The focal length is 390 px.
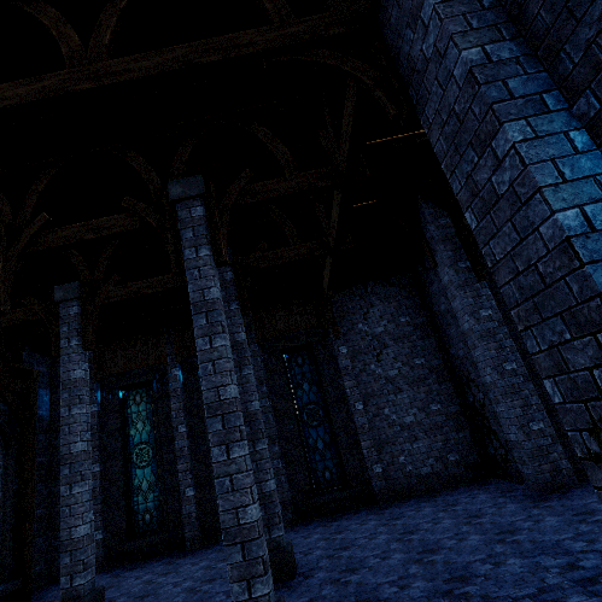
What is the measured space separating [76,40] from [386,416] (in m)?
12.6

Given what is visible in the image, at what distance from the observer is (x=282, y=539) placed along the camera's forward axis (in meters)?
7.93

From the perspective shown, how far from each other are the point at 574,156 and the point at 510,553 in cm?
660

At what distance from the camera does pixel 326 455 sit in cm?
1328

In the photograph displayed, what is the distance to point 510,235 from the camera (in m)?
3.10

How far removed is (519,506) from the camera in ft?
30.0

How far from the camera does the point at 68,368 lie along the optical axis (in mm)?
8941

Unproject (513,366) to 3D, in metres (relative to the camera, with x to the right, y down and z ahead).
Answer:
(5.45, 1.65, 10.49)

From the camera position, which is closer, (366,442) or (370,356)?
(366,442)

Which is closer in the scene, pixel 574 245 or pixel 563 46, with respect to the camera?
pixel 574 245

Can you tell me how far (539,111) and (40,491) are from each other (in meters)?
15.5

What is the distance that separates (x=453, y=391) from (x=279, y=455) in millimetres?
6174

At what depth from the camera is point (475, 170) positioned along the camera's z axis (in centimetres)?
332

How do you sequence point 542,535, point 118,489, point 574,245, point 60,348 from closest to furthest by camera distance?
point 574,245
point 542,535
point 60,348
point 118,489

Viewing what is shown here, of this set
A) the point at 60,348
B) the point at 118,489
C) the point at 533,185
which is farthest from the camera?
the point at 118,489

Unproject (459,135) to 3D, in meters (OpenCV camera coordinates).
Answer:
(1.38, -1.46, 3.43)

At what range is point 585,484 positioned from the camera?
31.9 ft

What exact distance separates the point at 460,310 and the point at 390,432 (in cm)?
466

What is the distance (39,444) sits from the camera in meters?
12.4

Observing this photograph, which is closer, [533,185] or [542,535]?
[533,185]

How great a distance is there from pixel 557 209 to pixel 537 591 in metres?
5.25

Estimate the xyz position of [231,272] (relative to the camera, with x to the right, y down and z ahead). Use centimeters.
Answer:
(-182, -77, 978)

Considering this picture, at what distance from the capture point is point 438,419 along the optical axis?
13231 mm
